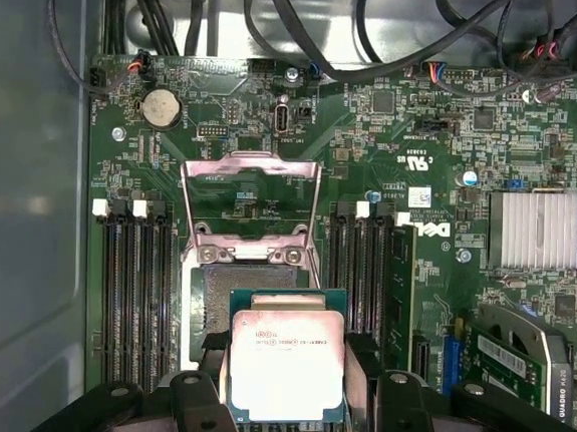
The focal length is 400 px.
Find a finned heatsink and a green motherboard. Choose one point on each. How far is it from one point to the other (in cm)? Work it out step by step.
Finned heatsink: at (534, 226), depth ≈ 21.7 cm
Green motherboard: at (396, 143), depth ≈ 22.6 cm
Gap in the image plane ≈ 8.7 cm
Depth gap = 22.6 − 21.7 = 0.9 cm
Straight-line distance = √(gap in the image plane² + depth gap²) = √(8.7² + 0.9²) = 8.7 cm
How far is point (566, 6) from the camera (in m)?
0.23
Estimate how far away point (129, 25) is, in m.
0.24
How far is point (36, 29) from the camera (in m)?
0.17
